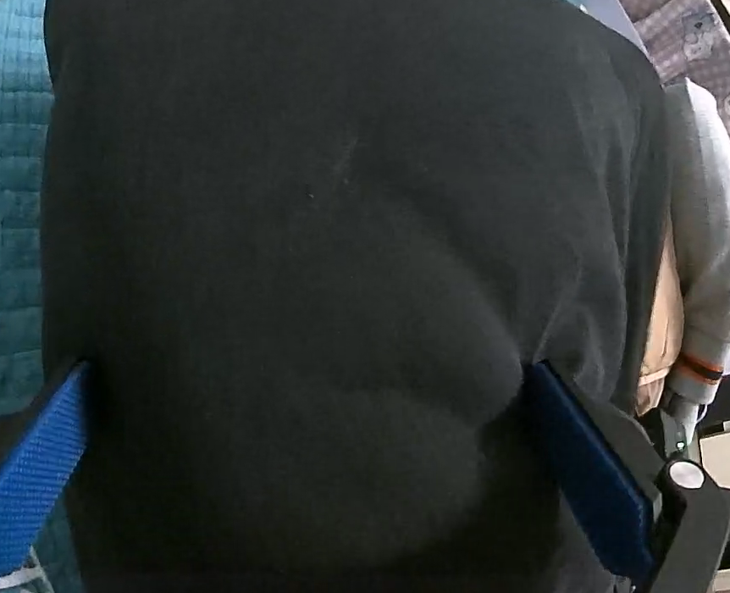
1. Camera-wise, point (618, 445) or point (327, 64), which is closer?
Point (618, 445).
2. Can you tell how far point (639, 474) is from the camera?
78 mm.
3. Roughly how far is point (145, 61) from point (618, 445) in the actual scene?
134 mm.
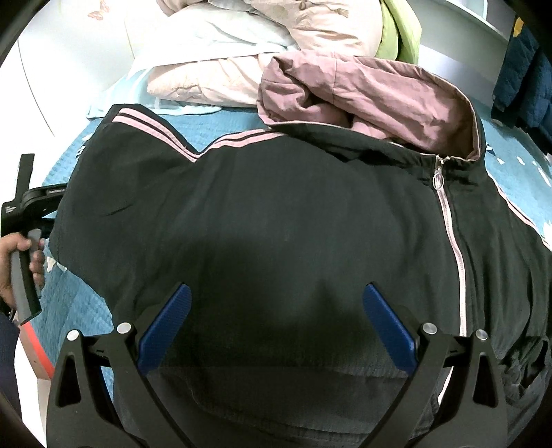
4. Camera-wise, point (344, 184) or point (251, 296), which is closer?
Point (251, 296).
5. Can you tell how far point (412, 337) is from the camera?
64 mm.
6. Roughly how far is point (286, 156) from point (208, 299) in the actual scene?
164 mm.
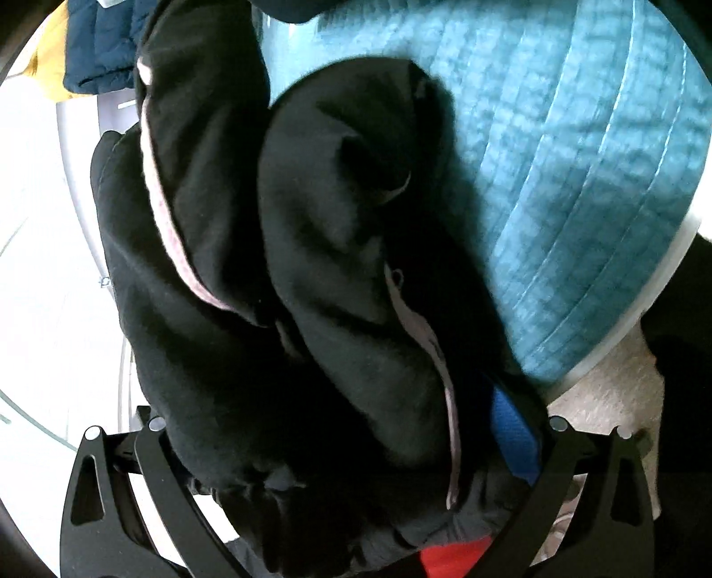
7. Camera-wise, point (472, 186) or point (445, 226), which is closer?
Point (472, 186).
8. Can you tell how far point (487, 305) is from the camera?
117 mm.
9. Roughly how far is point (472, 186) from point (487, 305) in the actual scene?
55 mm.
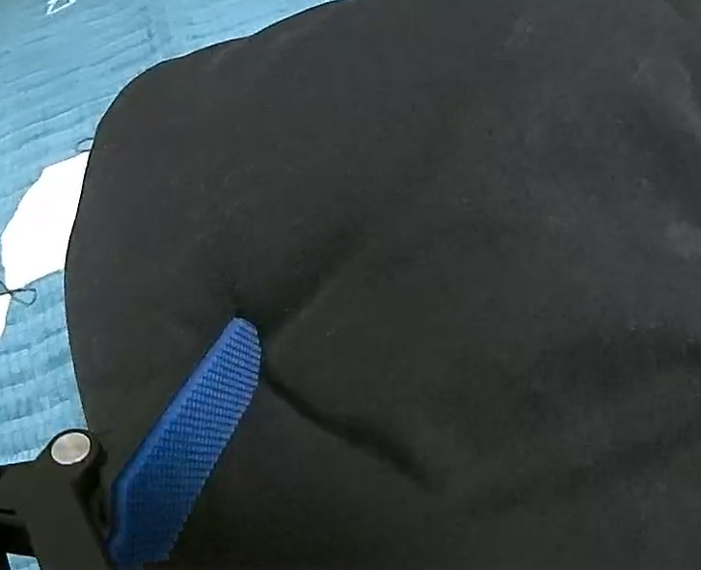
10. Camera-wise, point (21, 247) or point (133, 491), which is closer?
Point (133, 491).
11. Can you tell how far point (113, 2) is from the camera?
434 mm.
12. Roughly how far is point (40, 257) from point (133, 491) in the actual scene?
297 mm.
